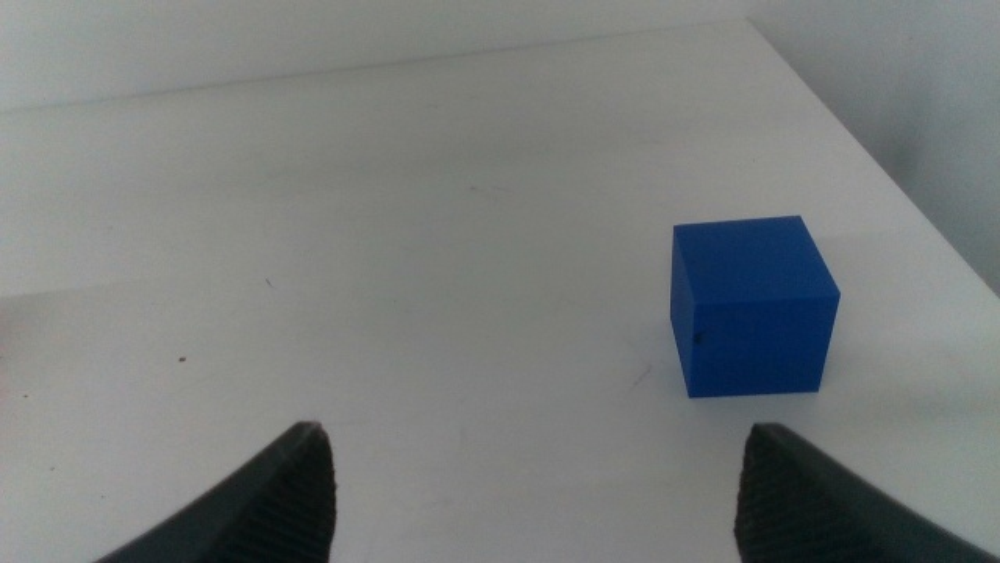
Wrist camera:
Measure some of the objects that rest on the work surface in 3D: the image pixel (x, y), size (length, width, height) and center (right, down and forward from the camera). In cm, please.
blue cube: [753, 304], [5.3, 4.7, 5.1], [9.7, 1.2, 28.5] cm

